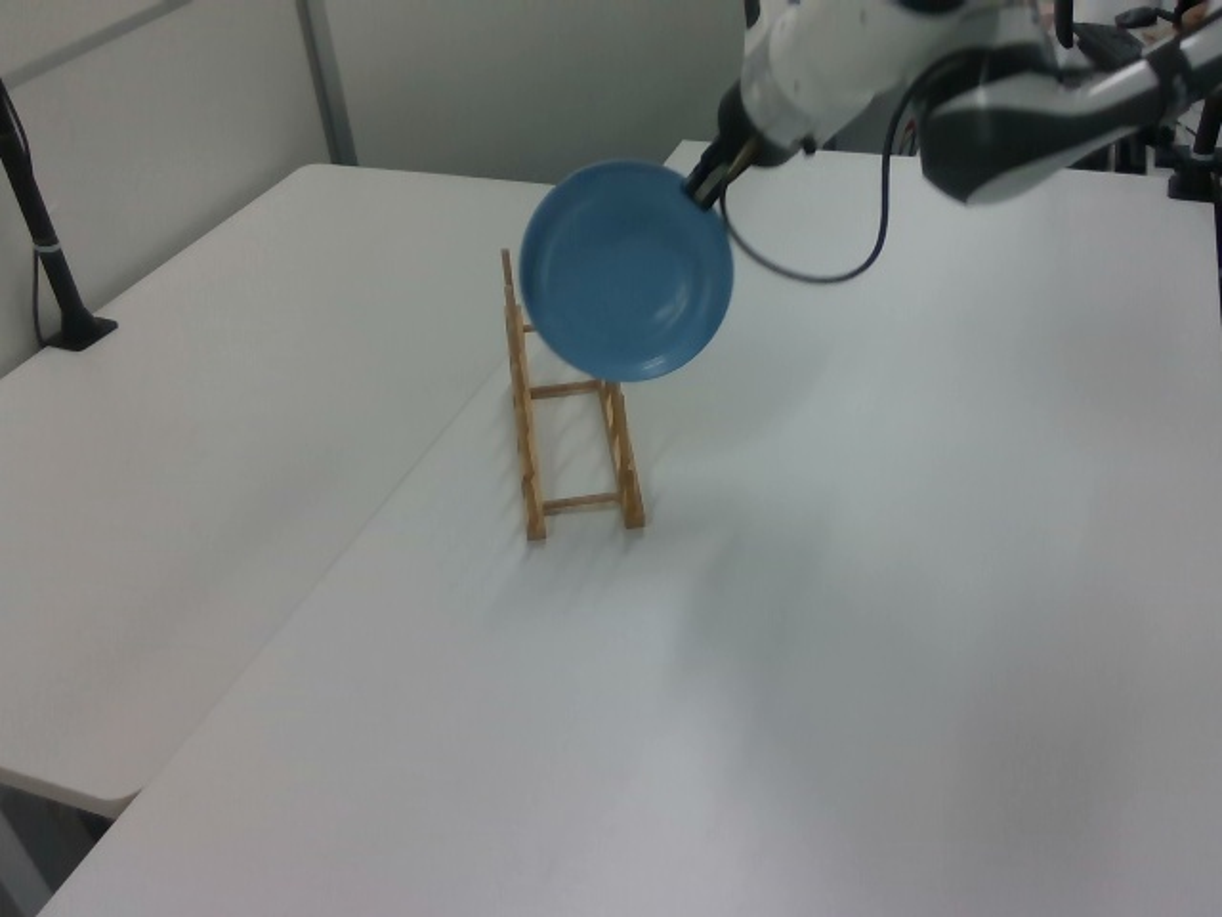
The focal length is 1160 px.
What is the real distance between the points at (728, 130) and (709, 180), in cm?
4.9
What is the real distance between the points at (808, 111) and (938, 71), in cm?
9.1
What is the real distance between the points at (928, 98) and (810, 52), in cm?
9.1
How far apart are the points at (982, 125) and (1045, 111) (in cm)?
4.1
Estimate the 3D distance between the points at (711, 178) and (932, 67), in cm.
20.9
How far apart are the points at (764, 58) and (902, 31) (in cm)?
12.9
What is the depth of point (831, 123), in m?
0.838
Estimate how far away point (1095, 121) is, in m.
0.772
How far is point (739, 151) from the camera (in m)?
0.916
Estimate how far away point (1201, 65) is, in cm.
75.2
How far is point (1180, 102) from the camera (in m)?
0.773
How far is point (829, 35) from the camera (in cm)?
76.0
